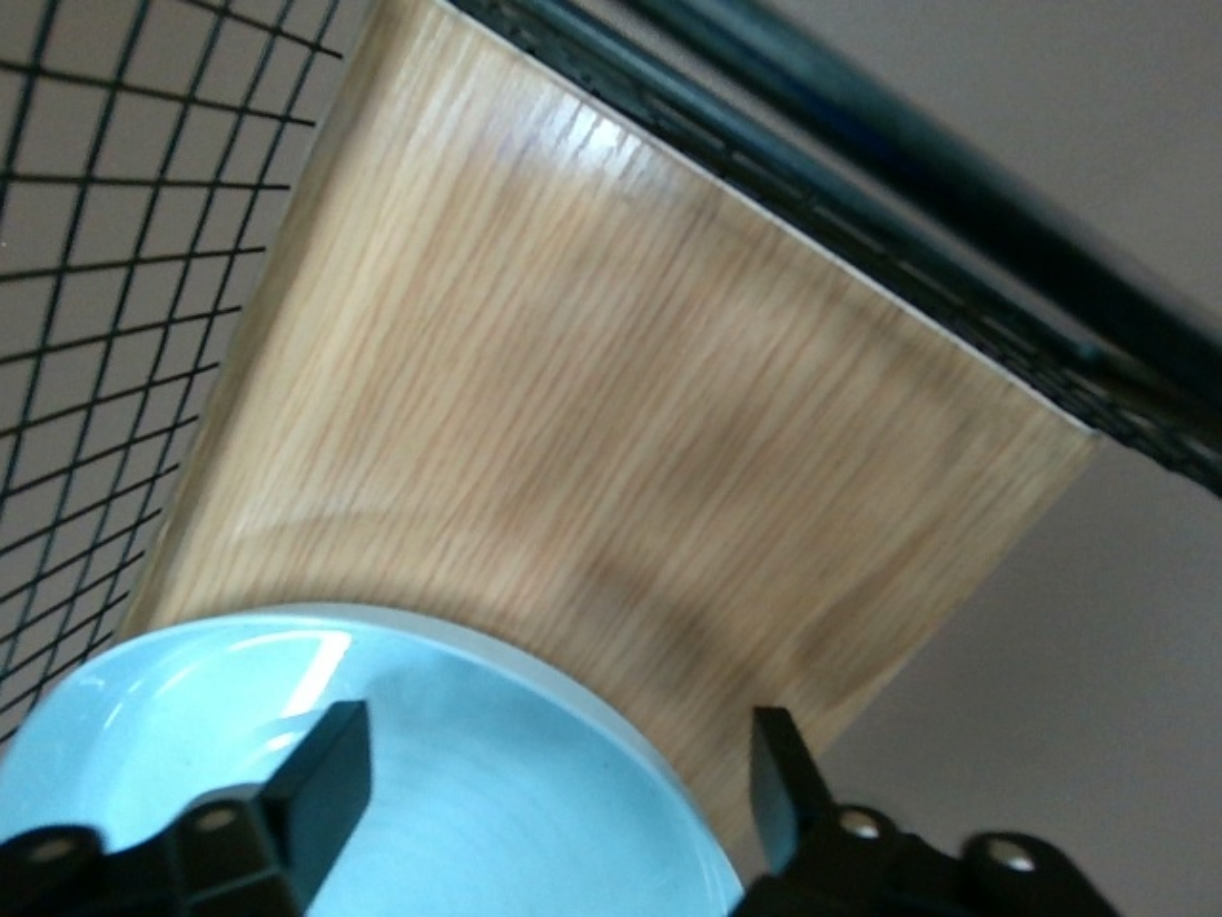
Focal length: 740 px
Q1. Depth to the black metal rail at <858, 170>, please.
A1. 21.5 centimetres.

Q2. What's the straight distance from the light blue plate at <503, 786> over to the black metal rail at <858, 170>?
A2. 19.2 centimetres.

